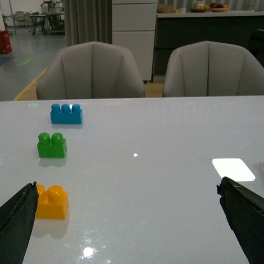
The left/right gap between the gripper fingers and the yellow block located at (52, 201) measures 91 mm left.
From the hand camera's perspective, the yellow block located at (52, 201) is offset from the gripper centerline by 217 mm down.
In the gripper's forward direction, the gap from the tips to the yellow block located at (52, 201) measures 188 mm.
